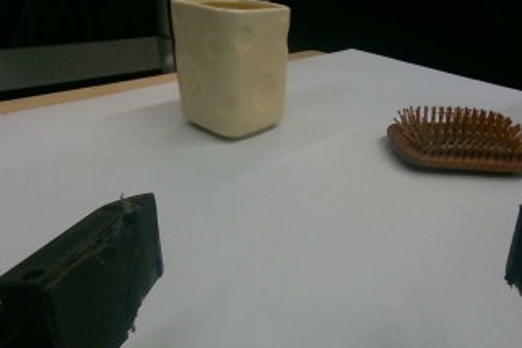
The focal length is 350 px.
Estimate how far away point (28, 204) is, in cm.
22.2
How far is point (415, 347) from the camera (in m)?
0.164
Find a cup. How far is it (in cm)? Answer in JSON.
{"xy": [233, 65], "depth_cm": 28.3}
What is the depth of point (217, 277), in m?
0.188
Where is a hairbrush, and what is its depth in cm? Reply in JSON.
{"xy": [459, 140], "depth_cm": 30.4}
